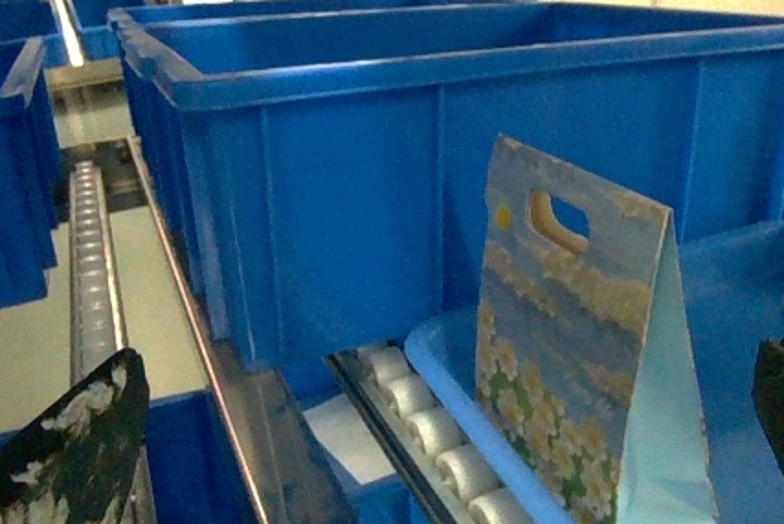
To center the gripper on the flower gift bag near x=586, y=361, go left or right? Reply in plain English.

Right!

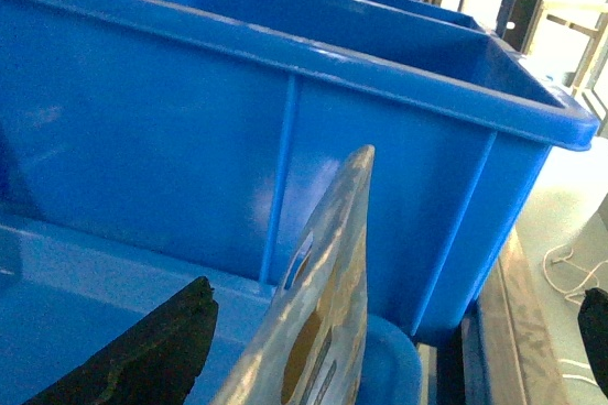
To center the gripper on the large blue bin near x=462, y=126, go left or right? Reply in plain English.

Right!

